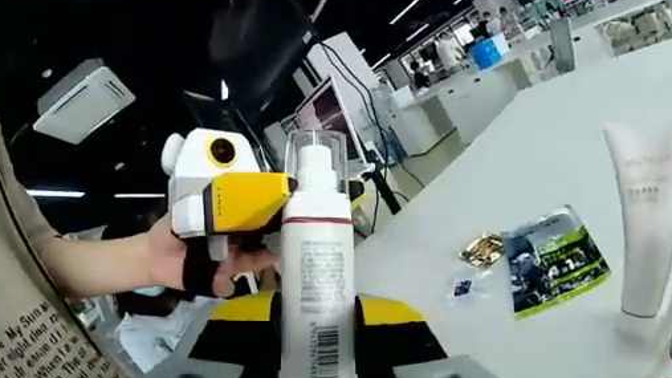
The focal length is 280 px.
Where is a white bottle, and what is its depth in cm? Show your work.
Pixel: (318, 291)
Edge pixels: (282, 271), (353, 271)
Span in pixels = 353 - 282 = 71 px
Actual span ≈ 2.5 cm
Depth = focal length × actual span / span in pixels = 280 × 2.5 / 71 = 9.9 cm
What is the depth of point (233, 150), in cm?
22.9
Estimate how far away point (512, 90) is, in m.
2.14
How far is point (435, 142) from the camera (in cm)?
359.3
